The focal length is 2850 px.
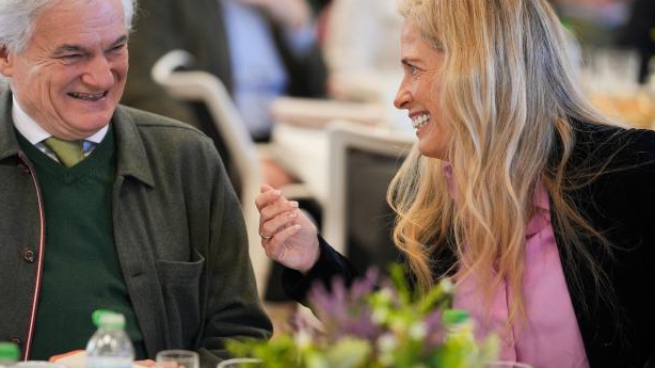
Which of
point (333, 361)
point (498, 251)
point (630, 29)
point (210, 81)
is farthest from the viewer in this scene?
point (630, 29)

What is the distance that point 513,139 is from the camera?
16.4 feet

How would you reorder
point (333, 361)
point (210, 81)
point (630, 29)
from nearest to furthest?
1. point (333, 361)
2. point (210, 81)
3. point (630, 29)

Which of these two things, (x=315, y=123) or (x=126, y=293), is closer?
(x=126, y=293)

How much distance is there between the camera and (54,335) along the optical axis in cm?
503

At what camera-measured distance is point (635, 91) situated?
10.8 meters

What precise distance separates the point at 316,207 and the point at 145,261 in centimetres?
499

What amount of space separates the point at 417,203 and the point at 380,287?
177 millimetres

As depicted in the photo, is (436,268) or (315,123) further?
(315,123)

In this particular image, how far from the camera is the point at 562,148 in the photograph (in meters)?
5.07

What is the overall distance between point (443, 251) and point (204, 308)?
0.47 meters

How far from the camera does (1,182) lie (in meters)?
5.19

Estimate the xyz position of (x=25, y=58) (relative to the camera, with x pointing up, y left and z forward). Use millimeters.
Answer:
(235, 565, 5313)

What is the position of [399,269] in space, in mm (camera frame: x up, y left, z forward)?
(-109, -92, 3646)

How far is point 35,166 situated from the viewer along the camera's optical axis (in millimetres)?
5280

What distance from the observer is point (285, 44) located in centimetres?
1156

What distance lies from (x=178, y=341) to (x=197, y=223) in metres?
0.24

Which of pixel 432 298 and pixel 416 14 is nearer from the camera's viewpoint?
pixel 432 298

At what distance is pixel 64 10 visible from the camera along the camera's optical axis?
5212 millimetres

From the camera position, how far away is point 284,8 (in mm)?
11360

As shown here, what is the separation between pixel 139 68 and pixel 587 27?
6.87 m

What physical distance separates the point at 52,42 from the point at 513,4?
2.81ft

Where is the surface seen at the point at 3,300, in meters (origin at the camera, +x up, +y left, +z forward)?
(-0.21, 0.57, 5.04)
